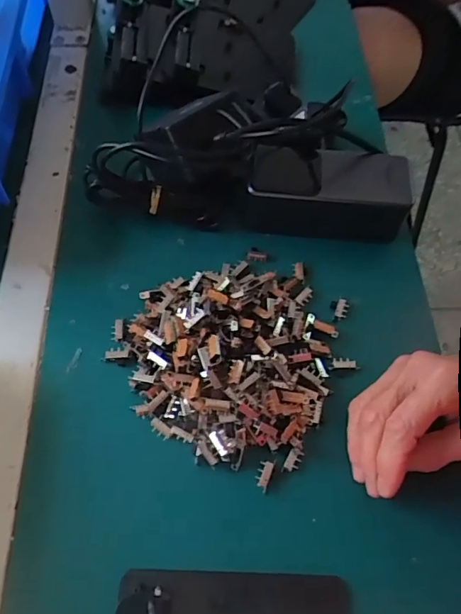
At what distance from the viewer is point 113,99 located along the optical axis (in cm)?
46.8

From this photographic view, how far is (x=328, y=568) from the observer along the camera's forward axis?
289 millimetres

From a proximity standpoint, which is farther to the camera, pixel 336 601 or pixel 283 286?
pixel 283 286

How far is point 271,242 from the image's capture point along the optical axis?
0.400 m

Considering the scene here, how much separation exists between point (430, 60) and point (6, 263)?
846 millimetres

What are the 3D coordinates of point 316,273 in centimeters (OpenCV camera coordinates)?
(7.0, -2.7, 38.5)

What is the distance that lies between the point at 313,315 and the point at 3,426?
0.232 m

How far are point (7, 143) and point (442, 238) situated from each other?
4.079 ft

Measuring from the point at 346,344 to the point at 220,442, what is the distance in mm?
120

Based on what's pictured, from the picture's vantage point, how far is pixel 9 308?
14.39 inches

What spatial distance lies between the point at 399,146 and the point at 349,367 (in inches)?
54.52

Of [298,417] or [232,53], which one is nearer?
[298,417]

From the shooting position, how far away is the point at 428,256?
135.8 cm

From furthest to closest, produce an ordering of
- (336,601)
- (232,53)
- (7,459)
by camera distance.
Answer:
1. (232,53)
2. (7,459)
3. (336,601)

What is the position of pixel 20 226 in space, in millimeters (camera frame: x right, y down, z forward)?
(-179, -68, 405)

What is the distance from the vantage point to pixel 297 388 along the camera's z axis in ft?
1.087

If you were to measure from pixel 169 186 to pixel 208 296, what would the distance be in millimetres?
105

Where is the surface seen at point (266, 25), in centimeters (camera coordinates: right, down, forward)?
(3.8, -30.1, 50.8)

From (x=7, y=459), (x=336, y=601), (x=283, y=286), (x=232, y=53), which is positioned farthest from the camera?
(x=232, y=53)

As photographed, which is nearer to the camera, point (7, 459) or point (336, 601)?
point (336, 601)

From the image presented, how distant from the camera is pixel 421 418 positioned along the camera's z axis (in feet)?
0.894

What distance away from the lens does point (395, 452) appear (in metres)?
0.275

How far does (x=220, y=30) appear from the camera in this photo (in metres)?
0.471
